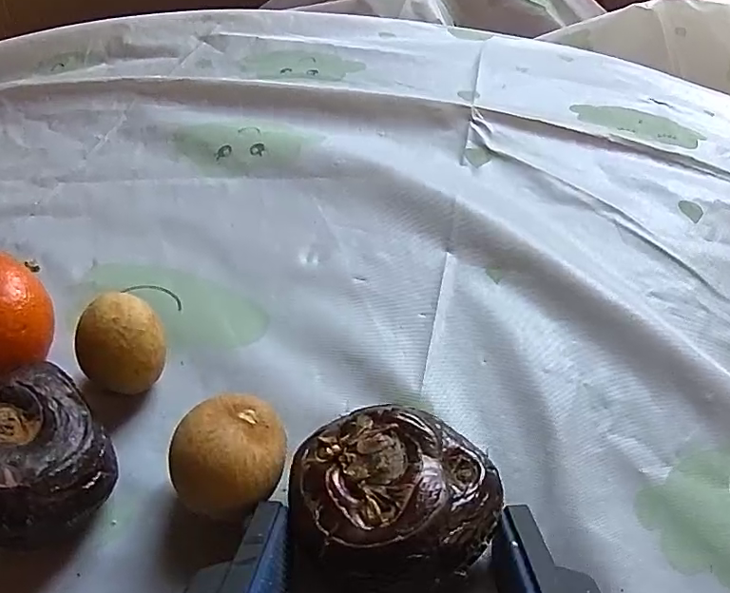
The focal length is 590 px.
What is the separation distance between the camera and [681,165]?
239mm

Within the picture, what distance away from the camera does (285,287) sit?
175 millimetres

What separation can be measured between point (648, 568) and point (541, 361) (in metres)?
0.064

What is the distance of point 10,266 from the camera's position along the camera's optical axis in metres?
0.141

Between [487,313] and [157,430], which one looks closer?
[157,430]

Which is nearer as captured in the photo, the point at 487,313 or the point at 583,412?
the point at 583,412

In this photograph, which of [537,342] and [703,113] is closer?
[537,342]

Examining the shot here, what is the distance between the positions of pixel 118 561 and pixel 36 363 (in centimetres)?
5.3

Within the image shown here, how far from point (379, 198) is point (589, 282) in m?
0.079

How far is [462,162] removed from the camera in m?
0.226

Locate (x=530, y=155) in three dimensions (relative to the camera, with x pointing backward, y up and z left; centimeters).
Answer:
(-23.4, 6.0, -6.8)

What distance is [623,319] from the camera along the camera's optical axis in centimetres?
16.6

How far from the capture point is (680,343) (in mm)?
160

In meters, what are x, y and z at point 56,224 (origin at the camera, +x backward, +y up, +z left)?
(-0.204, 0.031, 0.119)

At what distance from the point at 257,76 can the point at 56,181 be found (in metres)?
0.118

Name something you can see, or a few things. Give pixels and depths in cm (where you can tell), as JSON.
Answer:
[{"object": "plastic sheet", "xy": [586, 238], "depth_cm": 19.4}, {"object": "tan longan", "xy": [227, 456], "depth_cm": 11.2}, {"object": "dark water chestnut", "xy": [396, 501]}]

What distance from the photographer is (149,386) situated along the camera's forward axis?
0.148 metres

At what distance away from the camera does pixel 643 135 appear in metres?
0.257
